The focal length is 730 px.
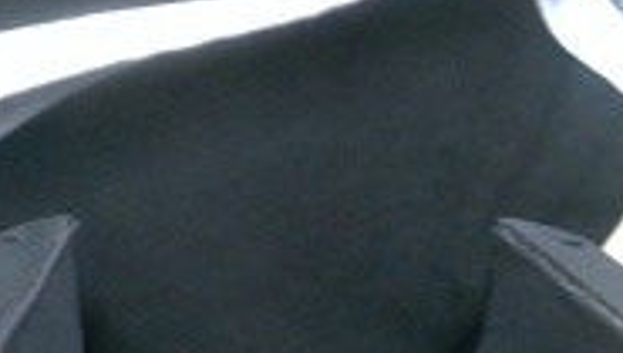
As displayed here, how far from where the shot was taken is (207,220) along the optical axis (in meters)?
0.121

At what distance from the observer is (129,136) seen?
132mm

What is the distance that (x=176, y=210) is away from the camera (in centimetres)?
12.2

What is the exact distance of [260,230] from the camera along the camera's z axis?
0.120 meters

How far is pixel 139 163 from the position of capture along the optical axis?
12.9 cm
